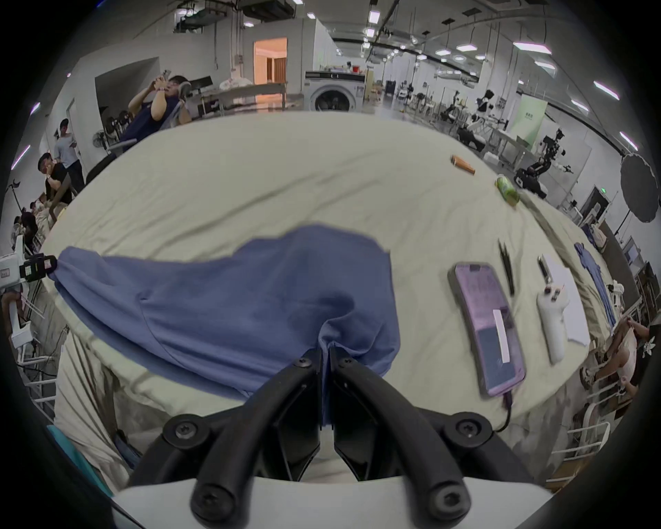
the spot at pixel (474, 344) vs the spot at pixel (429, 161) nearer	spot at pixel (474, 344)
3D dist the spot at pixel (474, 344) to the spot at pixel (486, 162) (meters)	4.423
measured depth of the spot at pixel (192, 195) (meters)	0.297
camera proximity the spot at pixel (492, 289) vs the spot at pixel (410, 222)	spot at pixel (492, 289)
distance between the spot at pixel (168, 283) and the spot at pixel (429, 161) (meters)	0.617
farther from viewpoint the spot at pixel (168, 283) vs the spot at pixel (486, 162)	spot at pixel (486, 162)
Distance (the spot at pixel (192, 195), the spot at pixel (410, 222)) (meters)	0.388
